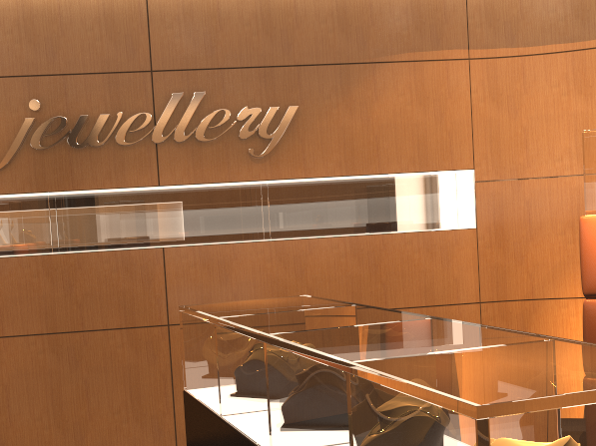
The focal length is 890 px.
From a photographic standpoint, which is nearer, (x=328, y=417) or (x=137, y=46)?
(x=328, y=417)

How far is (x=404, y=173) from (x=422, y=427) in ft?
14.6

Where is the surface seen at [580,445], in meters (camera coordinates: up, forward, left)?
(-0.40, 1.59, -0.51)

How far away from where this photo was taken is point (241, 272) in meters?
5.88

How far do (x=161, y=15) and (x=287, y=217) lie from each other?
5.07 feet

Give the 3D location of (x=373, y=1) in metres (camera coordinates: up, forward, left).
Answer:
(1.47, 6.03, -0.50)

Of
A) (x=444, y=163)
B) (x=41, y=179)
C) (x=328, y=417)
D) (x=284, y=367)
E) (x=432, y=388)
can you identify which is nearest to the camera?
(x=432, y=388)

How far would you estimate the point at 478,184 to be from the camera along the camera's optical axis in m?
6.14

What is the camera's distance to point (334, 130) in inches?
236

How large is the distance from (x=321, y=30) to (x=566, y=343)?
415cm

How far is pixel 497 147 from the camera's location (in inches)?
242

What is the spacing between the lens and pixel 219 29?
5874 mm

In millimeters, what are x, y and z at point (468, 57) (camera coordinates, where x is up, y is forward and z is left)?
(1120, 6132, -1156)

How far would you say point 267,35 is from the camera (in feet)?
19.4

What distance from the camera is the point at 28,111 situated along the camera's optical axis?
18.6 feet

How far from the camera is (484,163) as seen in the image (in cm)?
614

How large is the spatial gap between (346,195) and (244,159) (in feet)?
2.41

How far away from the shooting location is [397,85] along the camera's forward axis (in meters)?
6.05

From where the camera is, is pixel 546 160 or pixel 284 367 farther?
pixel 546 160

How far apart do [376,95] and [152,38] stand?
153 centimetres

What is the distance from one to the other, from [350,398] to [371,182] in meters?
4.06

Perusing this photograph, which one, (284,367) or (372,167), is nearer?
(284,367)

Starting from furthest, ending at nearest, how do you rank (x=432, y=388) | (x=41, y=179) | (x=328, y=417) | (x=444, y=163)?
1. (x=444, y=163)
2. (x=41, y=179)
3. (x=328, y=417)
4. (x=432, y=388)
